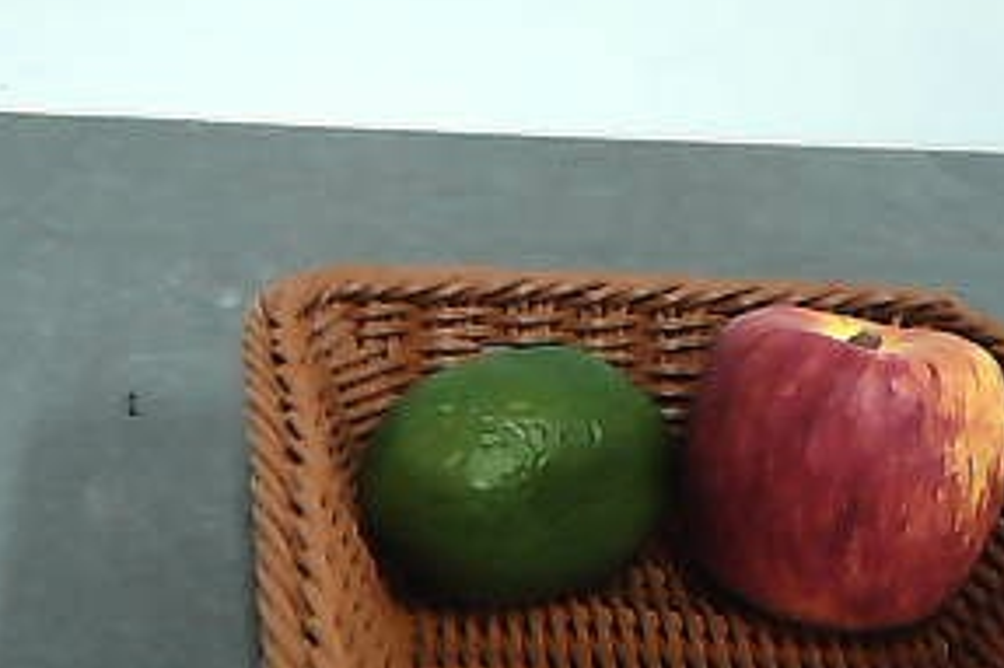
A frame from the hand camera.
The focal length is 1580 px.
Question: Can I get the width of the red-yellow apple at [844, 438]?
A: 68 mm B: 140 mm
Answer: A

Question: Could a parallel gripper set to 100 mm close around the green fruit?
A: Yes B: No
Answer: A

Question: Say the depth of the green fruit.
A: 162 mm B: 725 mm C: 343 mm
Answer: C

